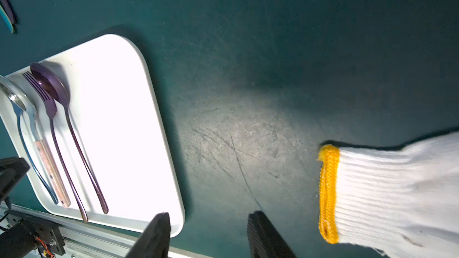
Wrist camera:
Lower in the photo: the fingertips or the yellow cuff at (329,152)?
the fingertips

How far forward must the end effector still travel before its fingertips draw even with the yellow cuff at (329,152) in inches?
~2.1 in

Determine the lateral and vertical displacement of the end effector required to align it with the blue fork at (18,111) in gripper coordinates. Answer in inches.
11.9 in left, then 1.0 in down

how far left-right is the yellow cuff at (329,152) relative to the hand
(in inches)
3.5 in right

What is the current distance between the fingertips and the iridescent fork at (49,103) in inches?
~11.0 in

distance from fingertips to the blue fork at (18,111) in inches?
~14.5 in

